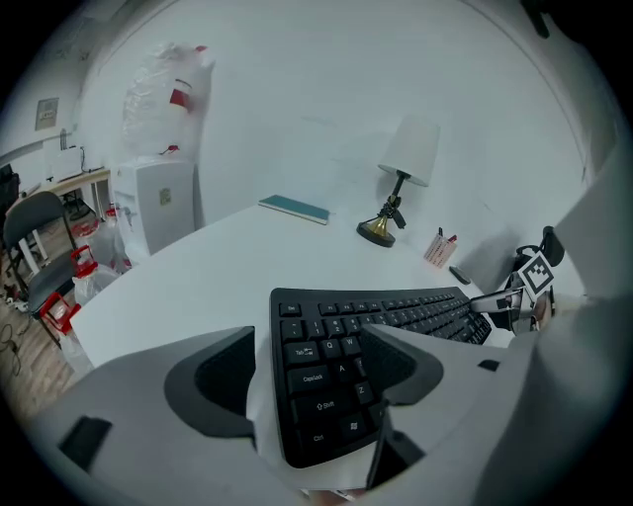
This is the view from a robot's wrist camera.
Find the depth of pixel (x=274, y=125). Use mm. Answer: Estimated at 424 mm.
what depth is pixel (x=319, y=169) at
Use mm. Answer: Maybe 486 mm.
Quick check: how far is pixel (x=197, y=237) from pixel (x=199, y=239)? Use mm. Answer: About 7 mm.
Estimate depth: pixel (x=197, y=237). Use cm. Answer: Estimated at 21.0 cm.
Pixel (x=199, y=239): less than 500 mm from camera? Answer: Yep
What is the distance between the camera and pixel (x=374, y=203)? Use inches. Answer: It's 20.2 in away.
